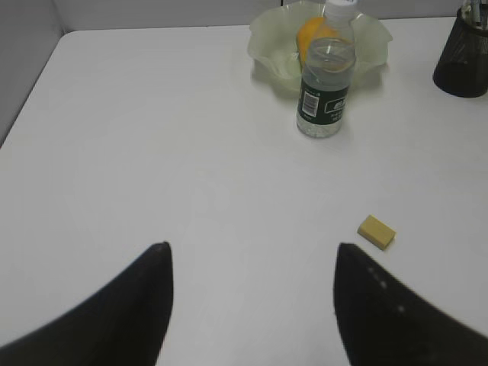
Tell me the distance from the camera to the eraser. Answer in a sentence. The range from the camera to the eraser is 38.2 cm.
What distance lies between the bottle and the tips of the gripper? Answer in a sentence. The straight-line distance between the gripper tips and the bottle is 34.1 cm.
Is the eraser sitting left or right of the fingertips? Answer in a sentence. Horizontally, the eraser is offset from the gripper to the right.
